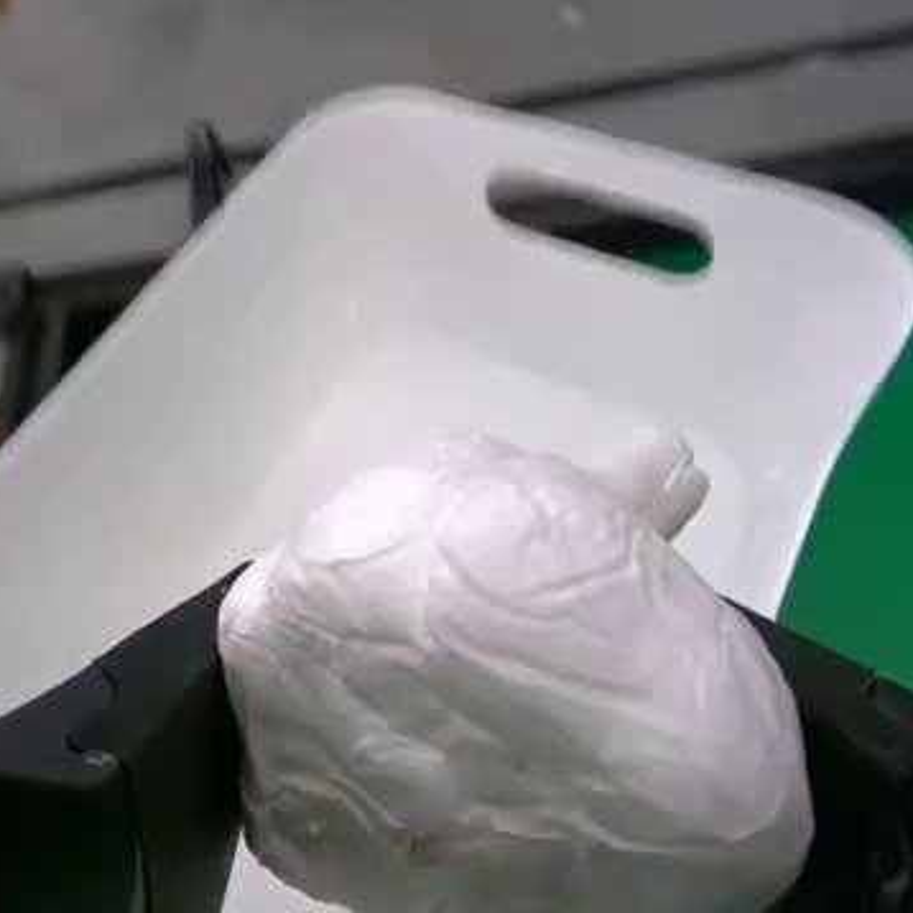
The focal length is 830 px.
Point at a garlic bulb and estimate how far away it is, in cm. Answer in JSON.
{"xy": [513, 664], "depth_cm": 7.0}
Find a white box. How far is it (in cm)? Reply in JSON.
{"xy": [373, 330], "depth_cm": 25.0}
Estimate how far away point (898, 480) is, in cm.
23.1
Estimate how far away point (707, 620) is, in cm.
7.5
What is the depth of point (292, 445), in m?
0.241
